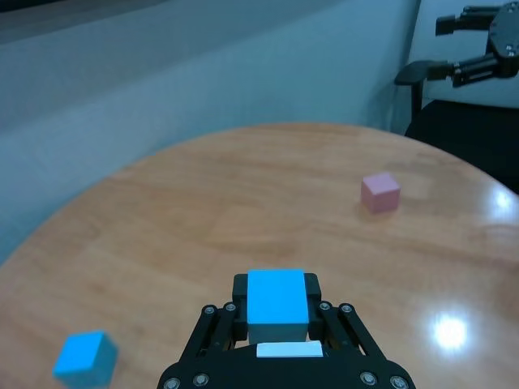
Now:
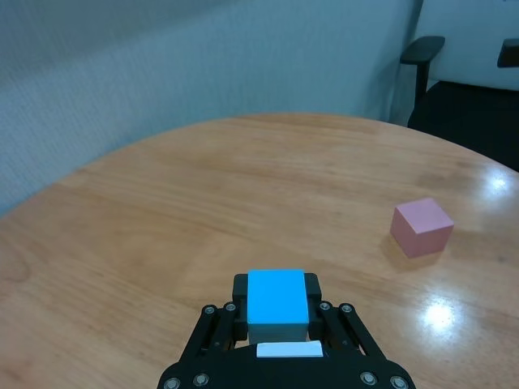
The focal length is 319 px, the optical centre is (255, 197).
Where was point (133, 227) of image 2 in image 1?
[172, 203]
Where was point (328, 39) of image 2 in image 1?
[327, 64]
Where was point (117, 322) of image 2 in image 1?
[166, 259]
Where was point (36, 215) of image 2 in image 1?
[97, 197]
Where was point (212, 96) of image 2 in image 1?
[228, 111]
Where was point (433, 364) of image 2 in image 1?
[381, 273]
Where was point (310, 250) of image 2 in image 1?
[302, 212]
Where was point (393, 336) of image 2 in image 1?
[356, 260]
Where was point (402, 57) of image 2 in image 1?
[396, 79]
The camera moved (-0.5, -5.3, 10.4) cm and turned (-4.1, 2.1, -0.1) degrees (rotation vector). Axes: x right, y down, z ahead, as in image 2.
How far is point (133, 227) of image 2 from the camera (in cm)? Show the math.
Same point in image 1: (172, 203)
Lens distortion: small
Without the rotation = (172, 203) rotated by (4.1, -2.1, 0.1) degrees = (159, 180)
Disparity in y = 180 − 227 = -47 px
Pixels from centre = 180 − 197 = -17 px
Depth = (focal length × move down − pixels from centre × move ahead) / disparity = (319 × (-5.3) − (-17) × 10.4) / (-47) = (-1690.7 − (-176.8)) / (-47) = -1513.9 / (-47) = 32.2 cm
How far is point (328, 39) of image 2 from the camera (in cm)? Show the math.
Same point in image 1: (327, 64)
Lens distortion: small
Without the rotation = (327, 64) rotated by (4.1, -2.1, 0.1) degrees = (317, 38)
Disparity in x = 317 − 328 = -11 px
Pixels from centre = 317 − 255 = 62 px
Depth = (focal length × move right − pixels from centre × move ahead) / disparity = (319 × (-0.5) − 62 × 10.4) / (-11) = (-159.5 − 644.8) / (-11) = -804.3 / (-11) = 73.1 cm
